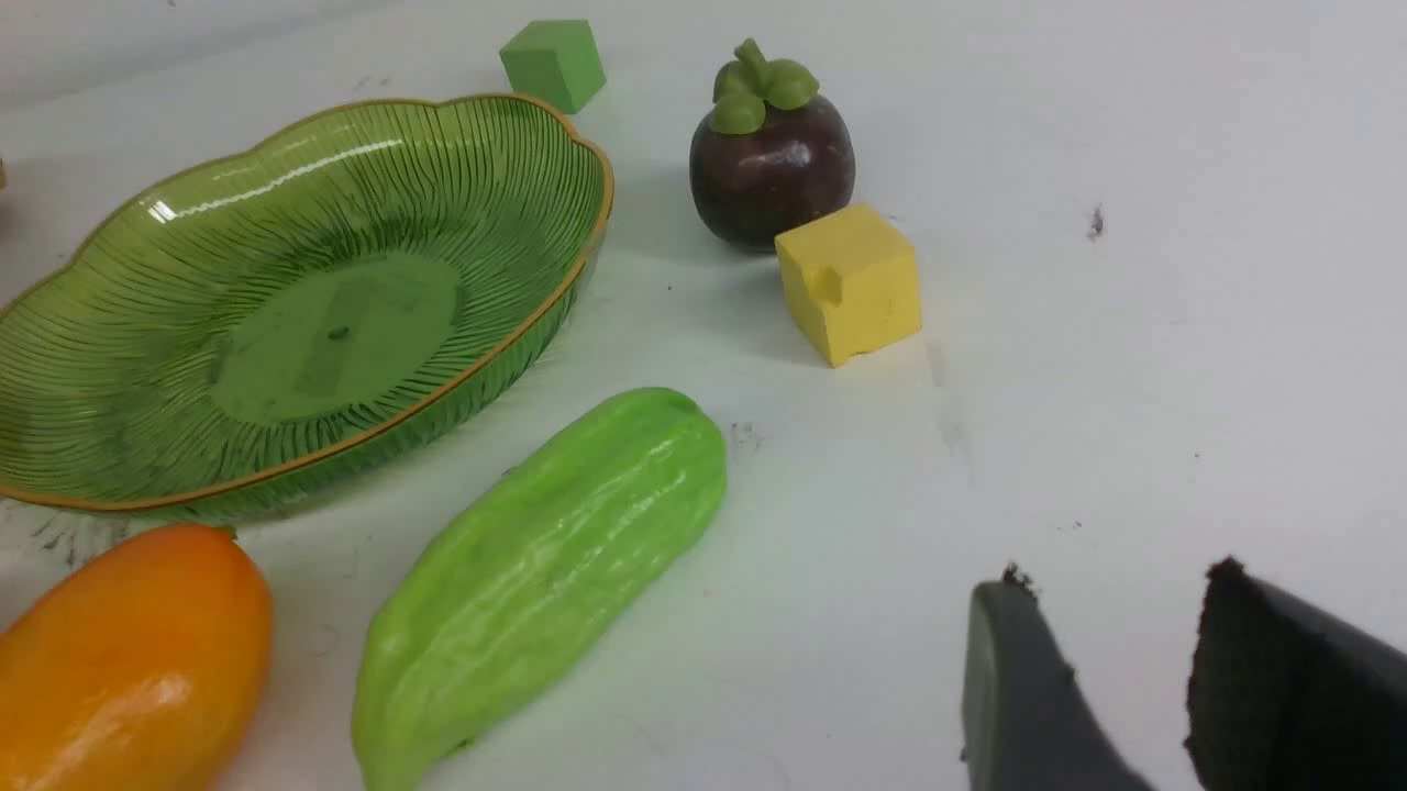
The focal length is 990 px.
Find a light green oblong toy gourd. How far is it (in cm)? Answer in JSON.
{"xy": [550, 559], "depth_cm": 24.4}
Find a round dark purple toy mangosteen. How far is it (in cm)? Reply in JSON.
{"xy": [771, 177], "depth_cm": 35.7}
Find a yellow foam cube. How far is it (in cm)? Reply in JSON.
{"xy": [852, 285], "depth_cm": 31.3}
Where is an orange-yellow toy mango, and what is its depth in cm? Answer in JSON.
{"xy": [133, 658], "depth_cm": 23.3}
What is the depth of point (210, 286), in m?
0.44
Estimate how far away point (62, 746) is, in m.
0.22
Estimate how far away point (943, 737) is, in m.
0.23
